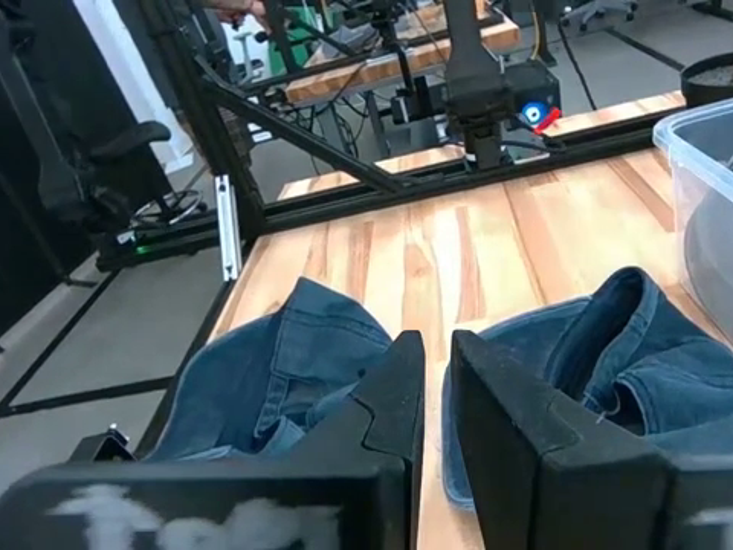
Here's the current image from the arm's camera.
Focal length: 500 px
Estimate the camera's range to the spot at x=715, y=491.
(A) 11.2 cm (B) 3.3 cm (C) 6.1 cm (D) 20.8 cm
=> B
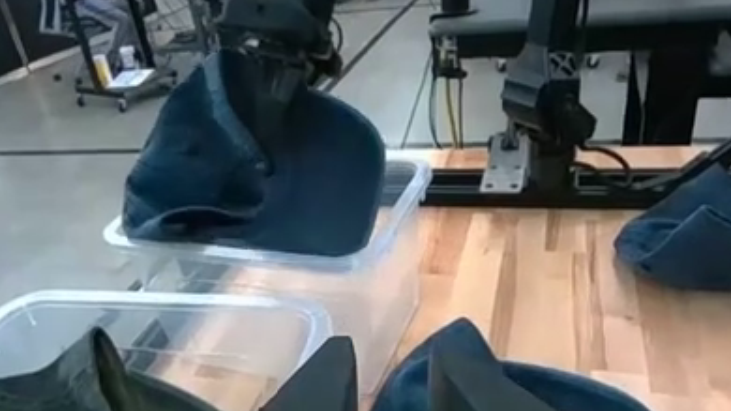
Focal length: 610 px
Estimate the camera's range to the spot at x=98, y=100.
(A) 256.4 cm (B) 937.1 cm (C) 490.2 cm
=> C
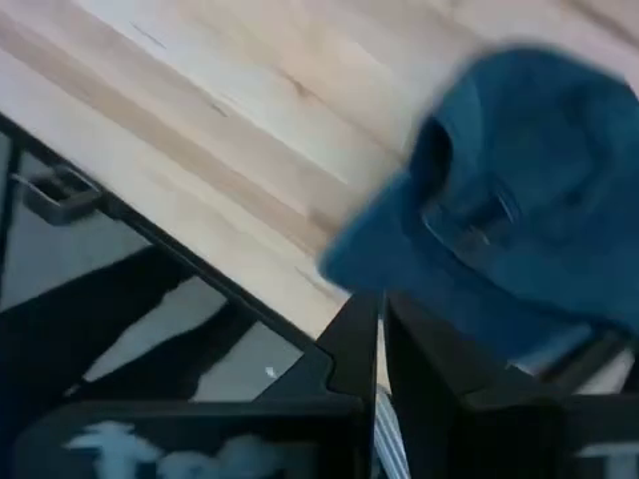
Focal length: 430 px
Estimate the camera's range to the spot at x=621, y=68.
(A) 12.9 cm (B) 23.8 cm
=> B
